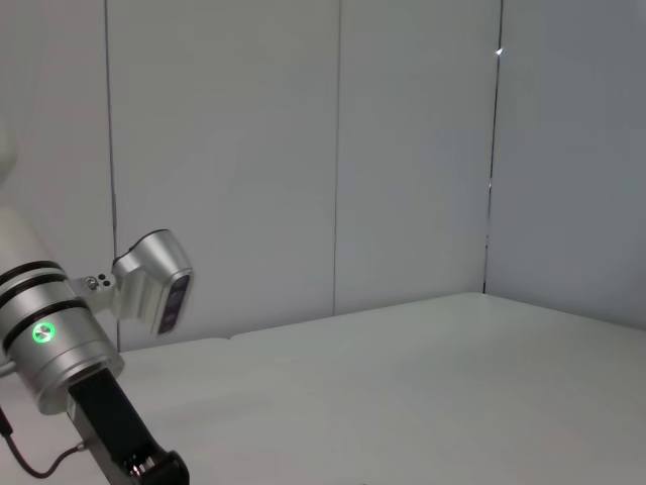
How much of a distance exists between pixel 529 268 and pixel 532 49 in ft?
1.340

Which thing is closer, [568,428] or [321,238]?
[568,428]

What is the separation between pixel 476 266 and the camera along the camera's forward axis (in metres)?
1.273

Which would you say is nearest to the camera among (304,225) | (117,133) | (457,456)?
(457,456)

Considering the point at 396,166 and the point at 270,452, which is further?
the point at 396,166

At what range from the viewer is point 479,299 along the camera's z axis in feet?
4.011

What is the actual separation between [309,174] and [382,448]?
1.752 feet

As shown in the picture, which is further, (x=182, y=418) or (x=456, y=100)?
(x=456, y=100)

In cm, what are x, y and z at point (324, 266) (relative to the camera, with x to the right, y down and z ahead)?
(-0.7, 3.7, 105.9)

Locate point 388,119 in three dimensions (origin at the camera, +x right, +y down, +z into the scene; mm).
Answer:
(106, -222, 1086)

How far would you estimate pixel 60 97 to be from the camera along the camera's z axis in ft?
2.578

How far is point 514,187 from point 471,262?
17.5 centimetres

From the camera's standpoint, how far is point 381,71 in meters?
1.060

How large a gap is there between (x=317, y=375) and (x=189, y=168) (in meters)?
0.355

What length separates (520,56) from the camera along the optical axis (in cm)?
115.9

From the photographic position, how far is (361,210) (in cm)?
108.6

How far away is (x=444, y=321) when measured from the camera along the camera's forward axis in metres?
1.050

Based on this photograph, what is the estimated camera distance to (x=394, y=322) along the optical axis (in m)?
1.038

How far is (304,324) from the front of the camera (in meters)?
1.017

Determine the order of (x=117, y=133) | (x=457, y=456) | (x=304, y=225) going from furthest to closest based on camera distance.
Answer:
(x=304, y=225)
(x=117, y=133)
(x=457, y=456)

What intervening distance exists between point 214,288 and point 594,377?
1.803 feet

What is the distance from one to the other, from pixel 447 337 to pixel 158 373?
43.7cm

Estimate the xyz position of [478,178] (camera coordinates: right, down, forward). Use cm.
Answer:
(30.2, -13.4, 123.3)
